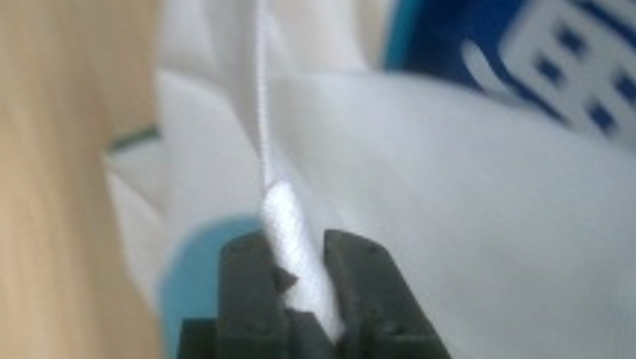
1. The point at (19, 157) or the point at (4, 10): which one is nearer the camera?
Pretty sure it's the point at (19, 157).
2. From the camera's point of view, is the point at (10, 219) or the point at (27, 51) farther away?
The point at (27, 51) is deeper.
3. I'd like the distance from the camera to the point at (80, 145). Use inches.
10.1 inches.
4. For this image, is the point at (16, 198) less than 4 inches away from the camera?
no
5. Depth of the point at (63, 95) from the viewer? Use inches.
It's 10.6 inches away.
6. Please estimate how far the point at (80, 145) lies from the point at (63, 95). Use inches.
1.1 inches or so.
